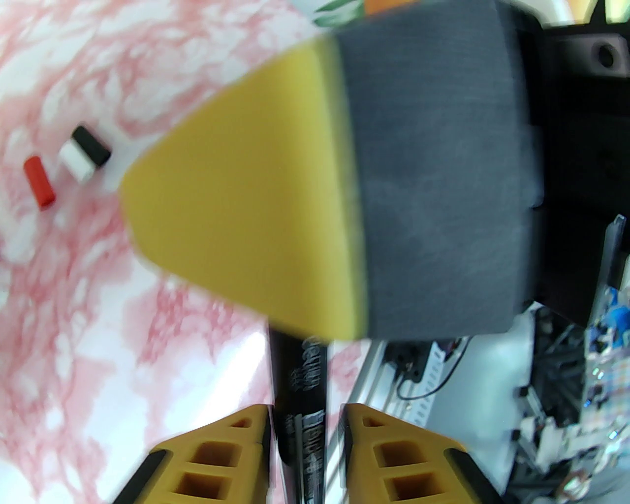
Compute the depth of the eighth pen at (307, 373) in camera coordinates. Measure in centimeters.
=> 7.2
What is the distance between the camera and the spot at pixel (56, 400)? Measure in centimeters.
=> 14.7
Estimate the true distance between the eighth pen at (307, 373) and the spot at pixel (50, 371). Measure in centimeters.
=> 18.7
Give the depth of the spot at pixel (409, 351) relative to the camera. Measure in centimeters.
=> 34.7
